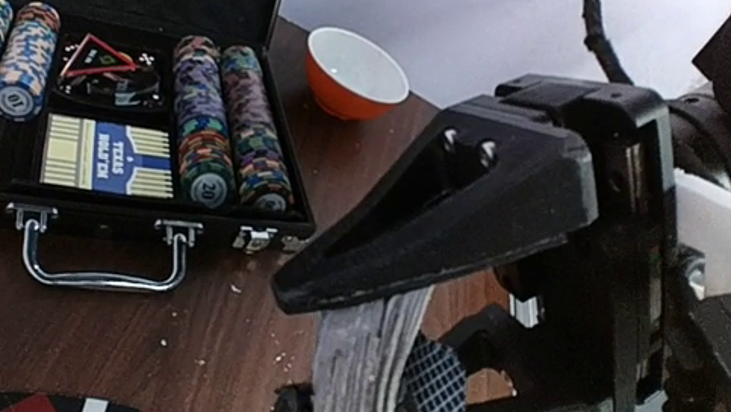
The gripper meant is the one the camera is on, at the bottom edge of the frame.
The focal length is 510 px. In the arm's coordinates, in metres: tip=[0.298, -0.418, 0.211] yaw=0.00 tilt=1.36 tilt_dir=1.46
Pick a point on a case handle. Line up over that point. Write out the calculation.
Case handle: at (32, 217)
Spot straight below the gripper: below the image
Error right in the image: about -0.122 m
Error up in the image: about 0.136 m
Image right, in the arm's axes = (cos(yaw), sin(yaw)) = (cos(0.00), sin(0.00)) = (1.000, 0.000)
Image up, in the arm's axes = (-sin(yaw), cos(yaw)) = (0.000, 1.000)
Move = error right * image right + error up * image up = -0.122 * (1.000, 0.000) + 0.136 * (0.000, 1.000) = (-0.122, 0.136) m
Goal = tip + move = (0.298, -0.418) + (-0.122, 0.136) = (0.176, -0.282) m
Distance to move = sqrt((-0.122)^2 + 0.136^2) = 0.183 m
Lined up before the move (within 0.02 m)? 0.183 >= 0.02, so no
